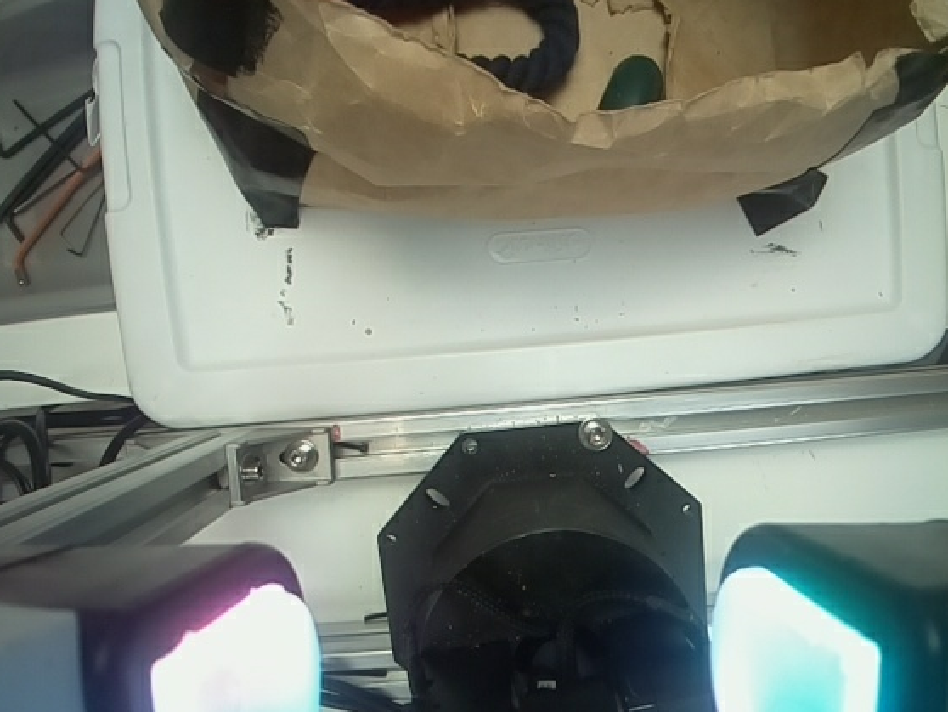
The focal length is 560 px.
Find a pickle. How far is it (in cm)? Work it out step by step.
Pixel: (631, 84)
Endpoints: (606, 87), (662, 74)
Apparent size = sqrt((662 - 606)^2 + (87 - 74)^2) = 57 px
True size: about 3.0 cm
Depth = focal length * true size / apparent size = 560 * 3.0 / 57 = 29.5 cm
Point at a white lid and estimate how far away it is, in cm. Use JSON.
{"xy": [539, 305], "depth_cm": 29.2}
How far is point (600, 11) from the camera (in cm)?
27.6
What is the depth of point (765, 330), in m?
0.29
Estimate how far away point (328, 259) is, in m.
0.29
